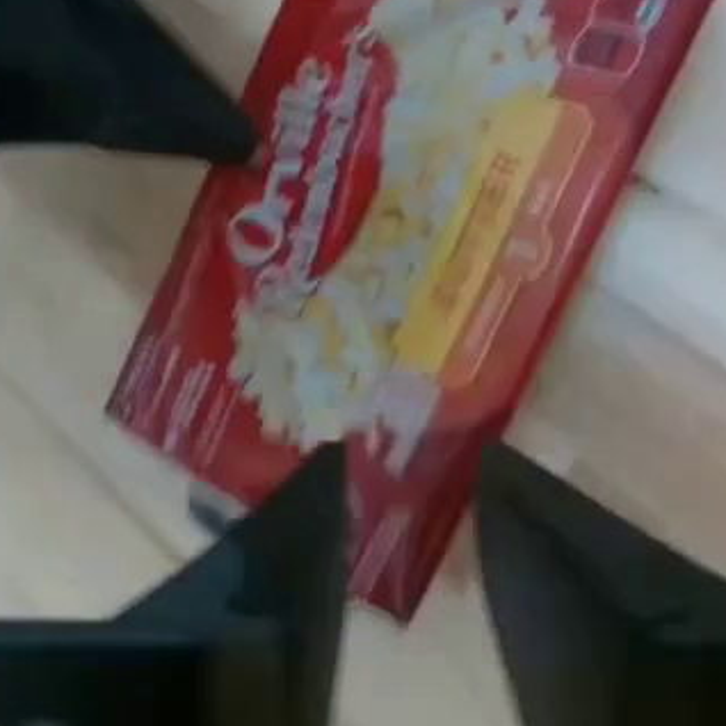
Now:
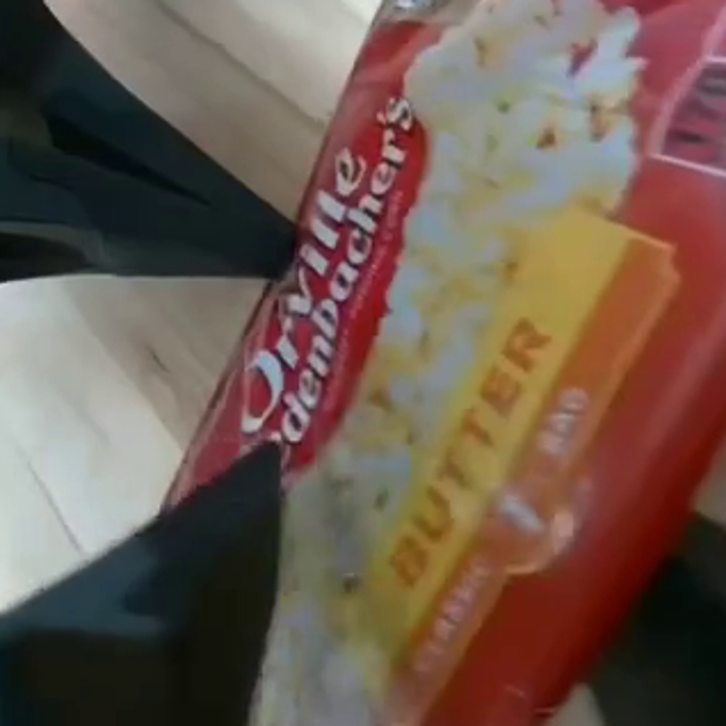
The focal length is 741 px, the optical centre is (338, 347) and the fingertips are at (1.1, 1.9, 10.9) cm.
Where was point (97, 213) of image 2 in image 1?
[124, 82]
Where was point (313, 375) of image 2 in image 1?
[318, 212]
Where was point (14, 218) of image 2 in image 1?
[65, 71]
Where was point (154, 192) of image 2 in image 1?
[170, 73]
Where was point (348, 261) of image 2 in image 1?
[330, 135]
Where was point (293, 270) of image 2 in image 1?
[263, 151]
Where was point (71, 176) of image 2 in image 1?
[114, 48]
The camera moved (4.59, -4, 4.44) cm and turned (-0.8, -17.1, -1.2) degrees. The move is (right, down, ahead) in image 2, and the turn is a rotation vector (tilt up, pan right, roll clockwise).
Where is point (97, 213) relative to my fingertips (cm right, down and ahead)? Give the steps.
Match in image 1: (124, 82)
Lens distortion: small
With the camera's turn undone = (124, 82) rotated by (0.8, 17.1, 1.2) degrees = (356, 79)
Parallax in x = 356 - 97 = 259 px
Pixels from centre = 356 - 338 = 18 px
Depth = (focal length * move right - pixels from centre * move ahead) / parallax = (741 * 4.59 - 18 * 4.44) / 259 = (3401.19 - 79.92) / 259 = 3321.27 / 259 = 12.8 cm
Right of the camera = (x - centre x) * depth / focal length = (97 - 338) * 12.8 / 741 = -4.2 cm
Down from the camera = (y - centre y) * depth / focal length = (213 - 347) * 12.8 / 741 = -2.3 cm
From the fingertips = (right, down, depth) - fingertips = (-4.2, -2.3, 12.8) - (1.1, 1.9, 10.9) = (-5.3, -4.2, 1.9) cm
If I closed now, would that point be between the fingertips? no
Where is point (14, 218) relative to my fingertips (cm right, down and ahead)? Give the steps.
Match in image 1: (65, 71)
Lens distortion: small
With the camera's turn undone = (65, 71) rotated by (0.8, 17.1, 1.2) degrees = (302, 73)
Parallax in x = 302 - 14 = 288 px
Pixels from centre = 302 - 338 = -36 px
Depth = (focal length * move right - pixels from centre * move ahead) / parallax = (741 * 4.59 - (-36) * 4.44) / 288 = (3401.19 - (-159.84)) / 288 = 3561.03 / 288 = 12.4 cm
Right of the camera = (x - centre x) * depth / focal length = (14 - 338) * 12.4 / 741 = -5.4 cm
Down from the camera = (y - centre y) * depth / focal length = (218 - 347) * 12.4 / 741 = -2.2 cm
From the fingertips = (right, down, depth) - fingertips = (-5.4, -2.2, 12.4) - (1.1, 1.9, 10.9) = (-6.5, -4.1, 1.5) cm
If I closed now, would that point be between the fingertips? no
